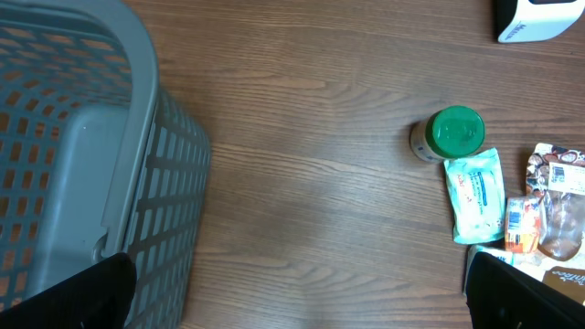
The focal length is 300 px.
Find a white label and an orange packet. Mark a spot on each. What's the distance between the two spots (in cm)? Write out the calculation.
White label: at (568, 175), depth ≈ 40.6 cm
Orange packet: at (523, 209), depth ≈ 40.3 cm
Difference across the image ≈ 8.0 cm
Depth difference = 40.6 − 40.3 = 0.3 cm
Distance = √(difference across the image² + depth difference²) = √(8.0² + 0.3²) = 8.0 cm
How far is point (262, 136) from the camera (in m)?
0.469
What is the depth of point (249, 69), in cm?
47.8
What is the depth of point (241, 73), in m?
0.478
